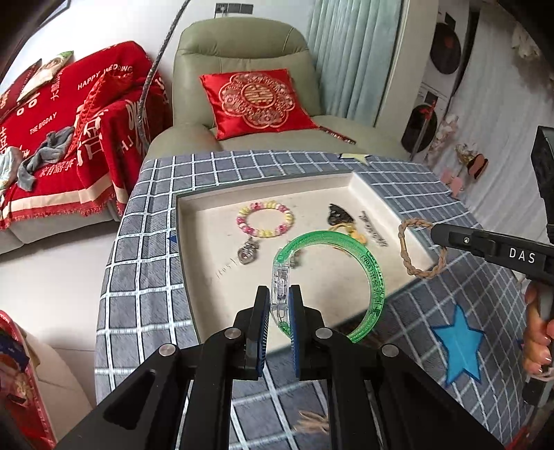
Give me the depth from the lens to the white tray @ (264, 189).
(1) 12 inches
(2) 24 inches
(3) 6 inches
(1)
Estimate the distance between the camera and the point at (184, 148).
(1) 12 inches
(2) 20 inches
(2)
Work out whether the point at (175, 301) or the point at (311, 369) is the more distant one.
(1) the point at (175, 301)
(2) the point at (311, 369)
(1)
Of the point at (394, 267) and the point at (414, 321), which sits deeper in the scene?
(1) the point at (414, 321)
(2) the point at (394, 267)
(2)
